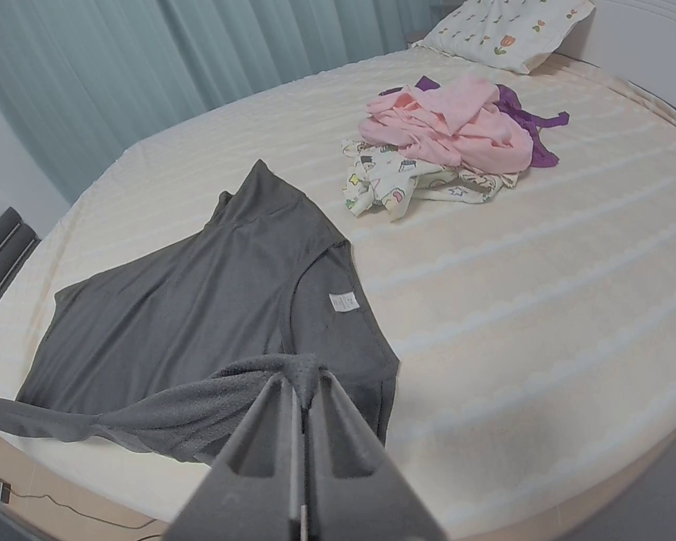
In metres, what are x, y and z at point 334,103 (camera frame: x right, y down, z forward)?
(0.001, -0.490, 0.709)

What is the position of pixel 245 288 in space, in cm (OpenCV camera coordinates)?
(-11.8, 2.5, 33.4)

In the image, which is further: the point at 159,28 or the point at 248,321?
the point at 159,28

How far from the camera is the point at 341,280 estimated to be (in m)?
0.317

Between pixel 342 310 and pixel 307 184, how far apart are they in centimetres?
26.2

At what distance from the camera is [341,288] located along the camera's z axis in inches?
12.25

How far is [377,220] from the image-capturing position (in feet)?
1.201

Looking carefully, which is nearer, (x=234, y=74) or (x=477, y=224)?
(x=477, y=224)

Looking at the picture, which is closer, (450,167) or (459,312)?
(459,312)

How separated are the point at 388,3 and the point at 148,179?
60.21 inches

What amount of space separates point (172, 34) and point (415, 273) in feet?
5.723

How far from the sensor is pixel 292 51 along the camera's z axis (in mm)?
1186

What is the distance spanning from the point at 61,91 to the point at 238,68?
1314mm

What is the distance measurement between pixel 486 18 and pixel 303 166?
956 mm

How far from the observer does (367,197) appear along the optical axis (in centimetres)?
36.0

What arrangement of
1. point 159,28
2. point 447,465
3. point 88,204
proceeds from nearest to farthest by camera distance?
point 447,465 → point 88,204 → point 159,28

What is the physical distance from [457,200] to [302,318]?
0.257 meters

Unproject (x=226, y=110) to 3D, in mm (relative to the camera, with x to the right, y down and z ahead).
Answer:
(-486, -716, 1009)

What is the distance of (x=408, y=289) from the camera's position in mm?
295

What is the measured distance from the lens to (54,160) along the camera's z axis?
1319mm

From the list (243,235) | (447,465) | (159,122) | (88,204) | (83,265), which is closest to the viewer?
(447,465)

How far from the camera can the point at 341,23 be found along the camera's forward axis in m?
1.102

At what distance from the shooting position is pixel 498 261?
11.32 inches
